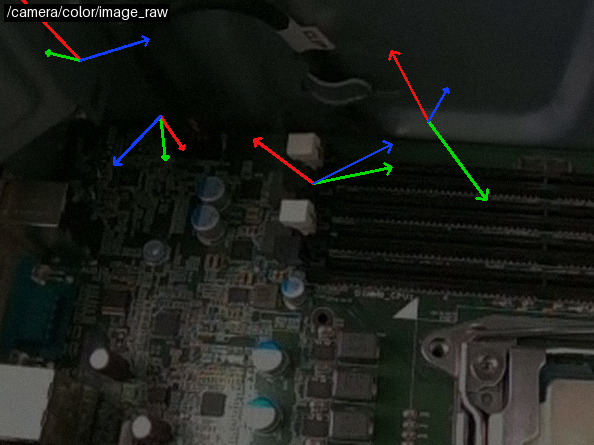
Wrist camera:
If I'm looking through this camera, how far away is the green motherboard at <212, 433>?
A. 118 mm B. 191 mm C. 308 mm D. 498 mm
B. 191 mm

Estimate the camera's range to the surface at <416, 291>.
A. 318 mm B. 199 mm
B. 199 mm

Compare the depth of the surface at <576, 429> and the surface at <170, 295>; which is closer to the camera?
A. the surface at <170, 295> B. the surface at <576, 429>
B. the surface at <576, 429>

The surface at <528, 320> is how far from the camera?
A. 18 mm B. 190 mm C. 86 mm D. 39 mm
B. 190 mm

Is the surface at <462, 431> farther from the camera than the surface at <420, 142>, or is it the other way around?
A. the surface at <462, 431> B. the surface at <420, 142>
B. the surface at <420, 142>

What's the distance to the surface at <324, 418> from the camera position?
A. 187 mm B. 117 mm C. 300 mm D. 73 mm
A. 187 mm

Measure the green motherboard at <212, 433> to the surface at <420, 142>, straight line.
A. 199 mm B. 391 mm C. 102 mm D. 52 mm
C. 102 mm

